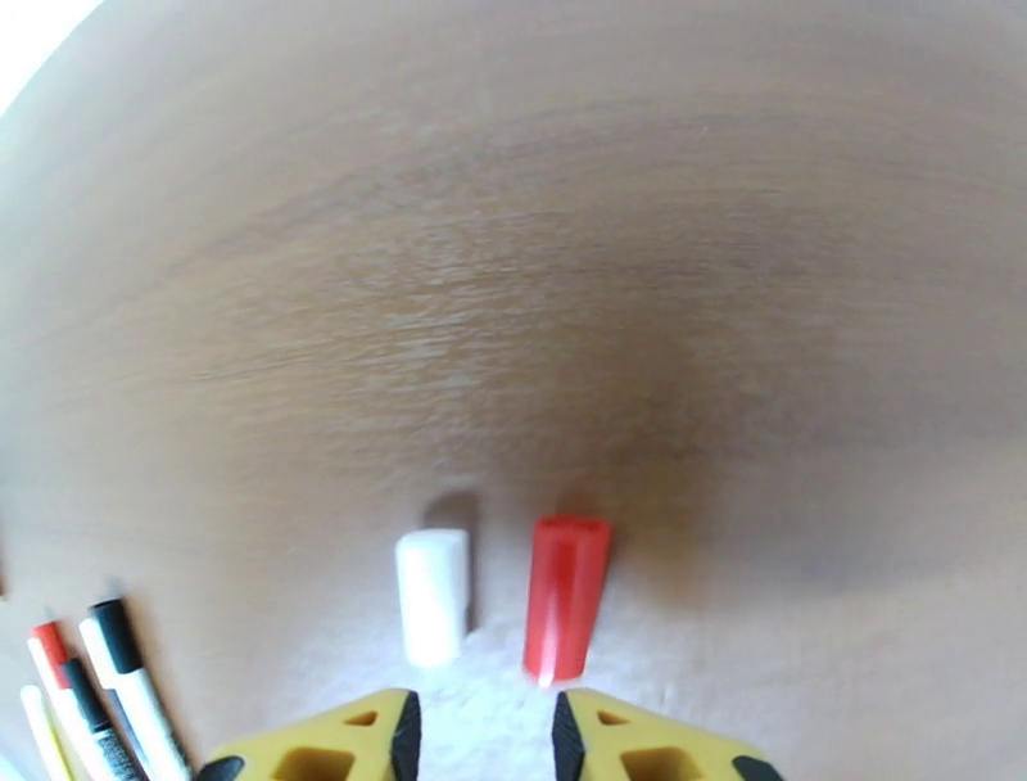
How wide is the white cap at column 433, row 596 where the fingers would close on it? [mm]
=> 18 millimetres
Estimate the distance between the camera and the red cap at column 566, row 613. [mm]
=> 118 millimetres
